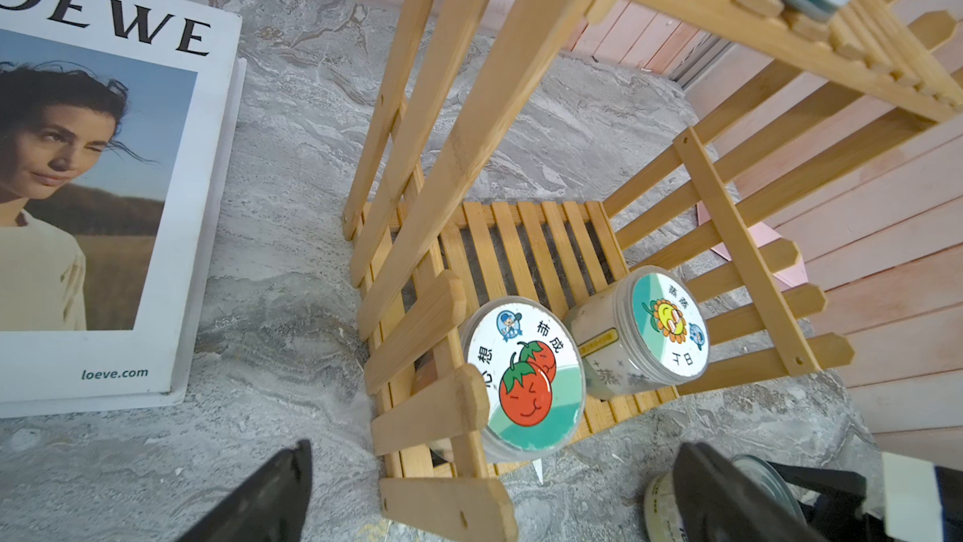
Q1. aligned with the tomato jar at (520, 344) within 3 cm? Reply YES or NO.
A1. NO

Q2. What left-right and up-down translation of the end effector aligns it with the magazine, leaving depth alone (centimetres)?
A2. Move 25.1 cm left and 6.6 cm up.

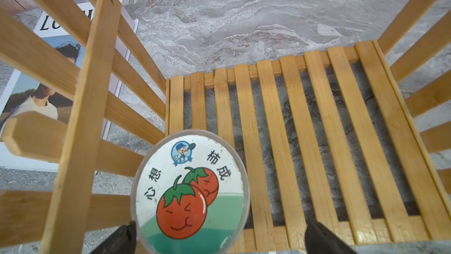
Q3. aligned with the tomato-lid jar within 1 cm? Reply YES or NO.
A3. NO

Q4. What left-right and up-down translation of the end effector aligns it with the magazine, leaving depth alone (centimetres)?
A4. Move 28.6 cm left and 0.6 cm up.

